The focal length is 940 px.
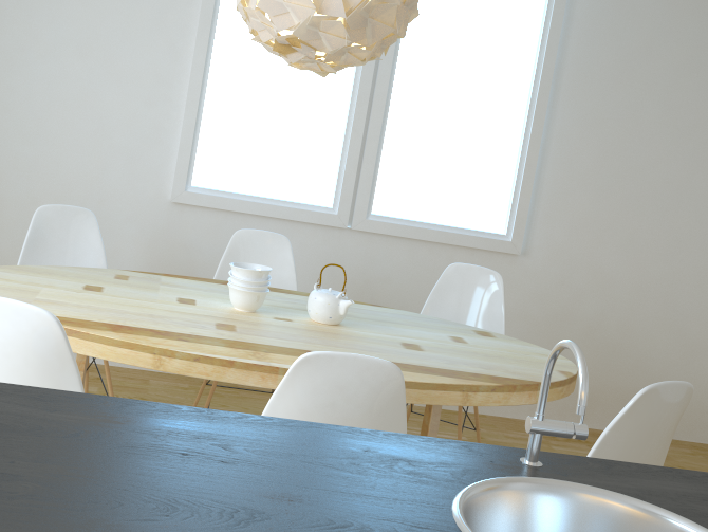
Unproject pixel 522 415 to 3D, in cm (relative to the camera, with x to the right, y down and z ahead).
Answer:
(92, 81, 530)

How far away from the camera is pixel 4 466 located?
1.15 metres

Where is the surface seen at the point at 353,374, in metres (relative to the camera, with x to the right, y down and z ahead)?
(0.00, 0.26, 2.25)

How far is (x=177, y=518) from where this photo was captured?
3.61ft

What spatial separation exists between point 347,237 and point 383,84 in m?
0.83

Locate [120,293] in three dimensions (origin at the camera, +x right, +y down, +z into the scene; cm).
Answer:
(-81, 10, 323)

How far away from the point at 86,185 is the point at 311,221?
3.84 ft

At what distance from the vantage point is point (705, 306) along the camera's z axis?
5.37 m

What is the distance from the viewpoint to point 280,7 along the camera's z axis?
2820 mm

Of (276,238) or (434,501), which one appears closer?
(434,501)

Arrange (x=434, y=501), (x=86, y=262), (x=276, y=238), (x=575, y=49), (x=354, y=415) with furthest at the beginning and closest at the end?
(x=575, y=49) → (x=276, y=238) → (x=86, y=262) → (x=354, y=415) → (x=434, y=501)

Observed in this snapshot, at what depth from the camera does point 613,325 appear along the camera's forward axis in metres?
5.30

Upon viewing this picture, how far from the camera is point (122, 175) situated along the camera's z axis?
4.71 meters

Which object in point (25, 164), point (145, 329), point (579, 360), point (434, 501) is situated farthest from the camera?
point (25, 164)

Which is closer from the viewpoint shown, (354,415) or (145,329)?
(354,415)

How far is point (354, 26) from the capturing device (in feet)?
9.30

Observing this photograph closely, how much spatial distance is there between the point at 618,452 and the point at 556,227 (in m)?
2.69

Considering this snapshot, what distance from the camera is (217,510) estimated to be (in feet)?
3.75

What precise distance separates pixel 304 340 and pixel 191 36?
2.22m

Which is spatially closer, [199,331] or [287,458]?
[287,458]

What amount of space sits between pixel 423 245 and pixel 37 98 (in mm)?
2141

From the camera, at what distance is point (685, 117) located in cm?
516

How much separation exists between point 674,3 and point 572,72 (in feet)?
2.21
